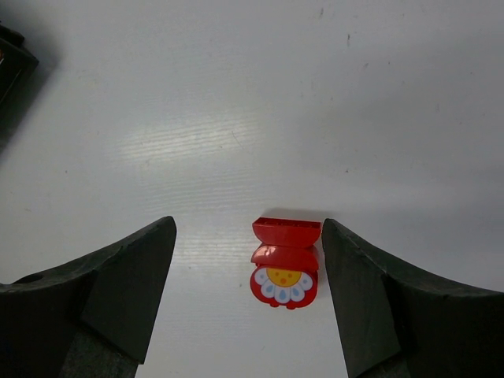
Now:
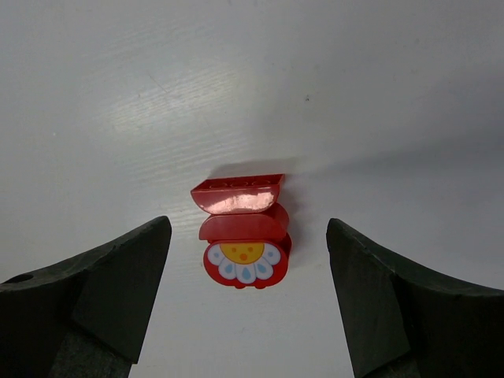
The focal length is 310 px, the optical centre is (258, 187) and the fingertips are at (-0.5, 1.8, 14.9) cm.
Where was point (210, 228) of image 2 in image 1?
[261, 254]
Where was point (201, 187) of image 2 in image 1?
[258, 222]
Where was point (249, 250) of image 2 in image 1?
[289, 276]
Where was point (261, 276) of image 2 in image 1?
[294, 298]
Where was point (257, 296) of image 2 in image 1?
[286, 318]
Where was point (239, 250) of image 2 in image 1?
[281, 275]
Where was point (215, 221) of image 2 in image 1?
[265, 249]
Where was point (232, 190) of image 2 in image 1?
[282, 228]
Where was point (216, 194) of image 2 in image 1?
[269, 229]
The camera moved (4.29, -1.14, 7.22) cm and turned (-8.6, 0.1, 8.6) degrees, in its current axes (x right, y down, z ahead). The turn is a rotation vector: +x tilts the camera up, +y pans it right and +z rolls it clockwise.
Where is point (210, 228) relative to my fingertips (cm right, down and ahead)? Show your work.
In image 1: (261, 254)
Lens distortion: small
Without the rotation = (261, 254) rotated by (8.6, -0.1, -8.6) degrees = (267, 206)
Shift in x = 267 - 210 = 57 px
Pixels from centre = 267 - 258 = 9 px
Depth = (focal length · move right - pixels from centre · move ahead) / shift = (310 · 4.29 - 9 · 7.22) / 57 = (1329.9 - 64.98) / 57 = 1264.92 / 57 = 22.2 cm
Right of the camera = (x - centre x) · depth / focal length = (210 - 258) · 22.2 / 310 = -3.4 cm
Down from the camera = (y - centre y) · depth / focal length = (228 - 187) · 22.2 / 310 = 2.9 cm
Offset = (right, down, depth) - fingertips = (-3.4, 2.9, 22.2) - (-0.5, 1.8, 14.9) = (-2.9, 1.1, 7.3) cm
Between the fingers? no
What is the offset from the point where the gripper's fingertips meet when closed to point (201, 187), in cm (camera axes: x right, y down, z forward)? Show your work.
In image 1: (258, 222)
Lens distortion: small
Without the rotation = (258, 222) rotated by (8.6, -0.1, -8.6) degrees = (259, 175)
Shift in x = 259 - 201 = 58 px
Pixels from centre = 259 - 258 = 1 px
Depth = (focal length · move right - pixels from centre · move ahead) / shift = (310 · 4.29 - 1 · 7.22) / 58 = (1329.9 - 7.22) / 58 = 1322.68 / 58 = 22.8 cm
Right of the camera = (x - centre x) · depth / focal length = (201 - 258) · 22.8 / 310 = -4.2 cm
Down from the camera = (y - centre y) · depth / focal length = (187 - 187) · 22.8 / 310 = 0.0 cm
Offset = (right, down, depth) - fingertips = (-4.2, 0.0, 22.8) - (-0.5, 1.8, 14.9) = (-3.7, -1.8, 7.9) cm
Between the fingers? no
